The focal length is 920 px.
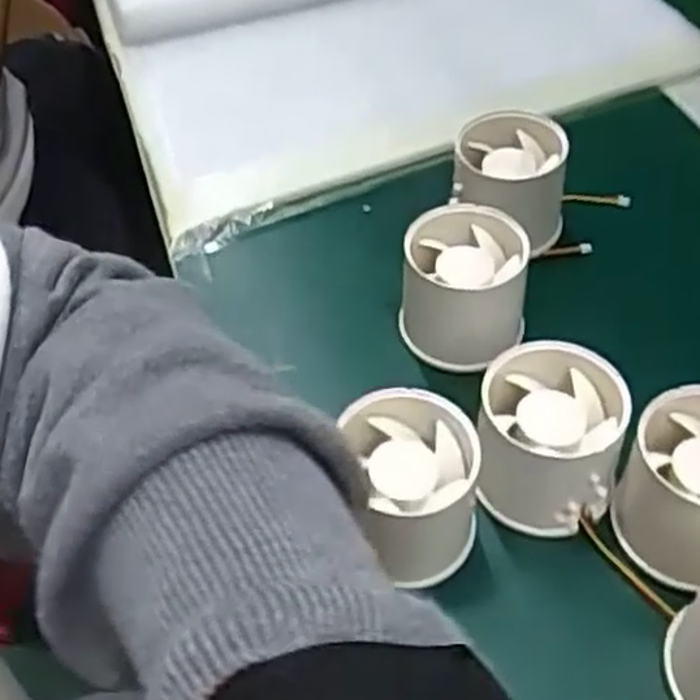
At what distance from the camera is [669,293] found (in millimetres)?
570

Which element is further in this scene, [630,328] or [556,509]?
[630,328]

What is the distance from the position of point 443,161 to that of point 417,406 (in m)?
0.191

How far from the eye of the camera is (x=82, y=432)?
21.5 centimetres

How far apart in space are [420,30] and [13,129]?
440mm

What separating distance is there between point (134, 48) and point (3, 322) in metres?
0.388

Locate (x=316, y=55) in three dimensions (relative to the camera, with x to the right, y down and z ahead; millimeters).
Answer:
(-22, -200, 610)

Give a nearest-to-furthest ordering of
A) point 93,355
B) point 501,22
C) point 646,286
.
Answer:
point 93,355, point 646,286, point 501,22

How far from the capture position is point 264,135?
664 mm

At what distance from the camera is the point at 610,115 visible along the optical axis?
0.528 m

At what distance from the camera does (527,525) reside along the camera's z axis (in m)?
0.354

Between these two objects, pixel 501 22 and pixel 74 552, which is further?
pixel 501 22

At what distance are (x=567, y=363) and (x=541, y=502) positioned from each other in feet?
0.174

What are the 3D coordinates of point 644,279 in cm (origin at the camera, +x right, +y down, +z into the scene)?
(17.8, -4.3, 56.2)

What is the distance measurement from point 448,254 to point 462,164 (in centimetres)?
4.7

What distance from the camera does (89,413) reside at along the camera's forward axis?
0.221 m

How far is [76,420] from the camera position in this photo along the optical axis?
0.219 m

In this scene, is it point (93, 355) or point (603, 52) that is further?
point (603, 52)

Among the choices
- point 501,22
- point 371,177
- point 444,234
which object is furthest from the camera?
point 501,22

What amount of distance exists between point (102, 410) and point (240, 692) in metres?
0.089

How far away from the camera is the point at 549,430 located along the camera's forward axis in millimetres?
341

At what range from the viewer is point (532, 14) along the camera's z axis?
618 mm

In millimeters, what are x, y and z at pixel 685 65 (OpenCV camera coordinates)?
(195, -165, 532)
